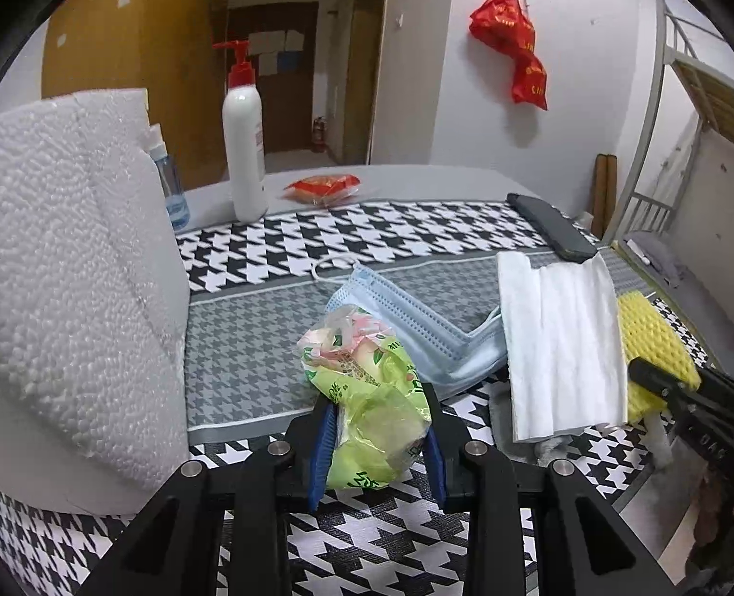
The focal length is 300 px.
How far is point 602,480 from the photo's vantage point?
4.18 inches

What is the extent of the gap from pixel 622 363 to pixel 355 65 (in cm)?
277.3

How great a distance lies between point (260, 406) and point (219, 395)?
26 mm

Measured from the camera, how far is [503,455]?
0.069m

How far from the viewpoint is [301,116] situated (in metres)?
3.084

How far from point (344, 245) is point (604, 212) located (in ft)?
7.520

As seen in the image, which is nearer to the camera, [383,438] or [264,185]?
[383,438]

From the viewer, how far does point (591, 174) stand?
1.526 m

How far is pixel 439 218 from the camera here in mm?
321

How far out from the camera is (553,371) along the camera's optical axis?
0.421 feet

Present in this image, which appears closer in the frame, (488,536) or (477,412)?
(488,536)

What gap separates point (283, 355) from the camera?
0.171 meters

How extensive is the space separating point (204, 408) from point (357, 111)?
2.730m

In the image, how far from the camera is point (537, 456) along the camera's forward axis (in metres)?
0.111

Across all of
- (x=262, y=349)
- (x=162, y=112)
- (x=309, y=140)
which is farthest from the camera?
(x=309, y=140)

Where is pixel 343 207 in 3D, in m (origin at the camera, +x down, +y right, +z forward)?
(-0.102, -0.027, 0.323)

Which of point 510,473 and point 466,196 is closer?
point 510,473

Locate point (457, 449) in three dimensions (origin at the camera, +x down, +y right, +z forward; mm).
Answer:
(44, 26, 76)

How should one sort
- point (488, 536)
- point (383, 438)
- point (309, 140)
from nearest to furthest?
point (488, 536), point (383, 438), point (309, 140)

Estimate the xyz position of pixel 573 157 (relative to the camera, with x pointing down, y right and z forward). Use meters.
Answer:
(-0.925, 1.299, 1.397)

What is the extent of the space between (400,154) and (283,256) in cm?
150.2

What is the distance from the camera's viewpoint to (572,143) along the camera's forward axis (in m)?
1.324

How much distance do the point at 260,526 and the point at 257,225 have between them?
0.291 m
